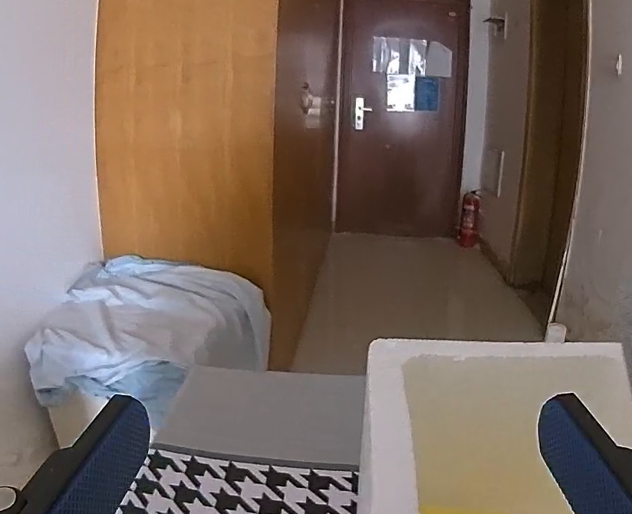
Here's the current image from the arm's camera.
(1) Between the wooden wardrobe seen at (194, 34) and the houndstooth-patterned cover seen at (232, 502), what's the distance? [meters]
Solution: 1.26 meters.
(2) Between point (396, 320) and point (97, 281), what's the distance? [meters]
Solution: 1.51 meters.
(3) Between point (594, 230) and point (271, 359), what's the distance? [meters]
Solution: 1.41 meters.
(4) Between point (64, 247) and point (517, 294), what's the distance? [meters]
Solution: 2.45 meters.
(5) Can you tell me which is farther away, the wooden wardrobe seen at (194, 34) or the houndstooth-patterned cover seen at (232, 502)?
Solution: The wooden wardrobe.
(6) the depth at point (24, 470)? [meters]
Solution: 0.99 meters.
(7) From the camera's viewpoint, is point (396, 320) closer in than point (271, 359)?
Solution: No.
(8) Estimate how far from the lens point (64, 247) is. [meters]
Solution: 1.24 meters.
